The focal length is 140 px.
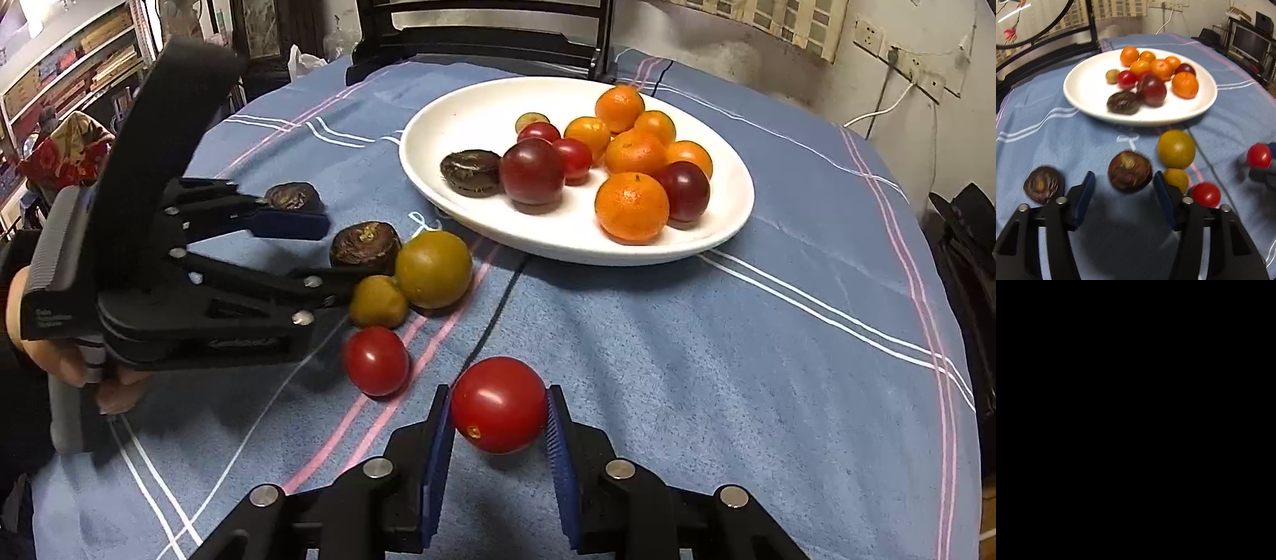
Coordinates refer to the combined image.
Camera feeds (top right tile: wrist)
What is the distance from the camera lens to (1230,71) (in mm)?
289

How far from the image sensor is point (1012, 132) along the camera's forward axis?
164mm

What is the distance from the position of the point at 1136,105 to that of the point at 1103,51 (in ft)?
1.12

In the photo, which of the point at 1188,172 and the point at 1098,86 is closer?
the point at 1188,172

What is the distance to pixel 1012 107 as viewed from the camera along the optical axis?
0.684 ft

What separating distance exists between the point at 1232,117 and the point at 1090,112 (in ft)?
0.71

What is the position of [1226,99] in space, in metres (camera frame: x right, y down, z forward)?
(0.178, -0.077, 0.212)

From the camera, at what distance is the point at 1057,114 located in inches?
6.98

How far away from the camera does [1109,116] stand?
0.13 m

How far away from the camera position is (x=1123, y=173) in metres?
0.11

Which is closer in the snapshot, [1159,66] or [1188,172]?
[1188,172]

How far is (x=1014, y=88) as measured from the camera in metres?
0.27

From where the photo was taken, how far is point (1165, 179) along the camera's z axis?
0.11 m

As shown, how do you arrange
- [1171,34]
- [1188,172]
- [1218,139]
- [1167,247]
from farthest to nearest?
[1171,34], [1218,139], [1188,172], [1167,247]

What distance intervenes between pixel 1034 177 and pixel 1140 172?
10.6 cm

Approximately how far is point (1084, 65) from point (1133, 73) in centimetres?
11.3

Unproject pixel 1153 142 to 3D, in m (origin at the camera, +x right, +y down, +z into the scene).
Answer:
(0.021, 0.003, 0.156)

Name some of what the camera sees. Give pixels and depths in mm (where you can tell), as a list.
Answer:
- blue striped tablecloth [1027, 128]: 171 mm
- red tomato [1258, 155]
- dark wrinkled fruit [1130, 171]: 114 mm
- smaller olive fruit [1176, 179]: 109 mm
